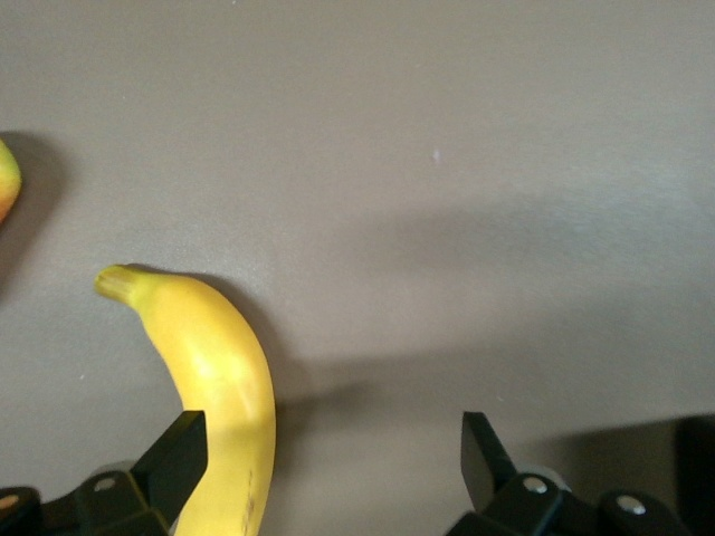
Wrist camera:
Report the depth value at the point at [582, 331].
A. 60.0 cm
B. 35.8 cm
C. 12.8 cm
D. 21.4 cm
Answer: D
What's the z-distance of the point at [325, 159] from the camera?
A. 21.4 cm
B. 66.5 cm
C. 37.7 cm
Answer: A
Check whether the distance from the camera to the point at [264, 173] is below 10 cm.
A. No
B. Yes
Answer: A
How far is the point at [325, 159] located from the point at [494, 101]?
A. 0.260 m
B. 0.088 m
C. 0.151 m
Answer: B
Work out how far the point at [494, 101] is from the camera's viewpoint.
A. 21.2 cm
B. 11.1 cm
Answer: A
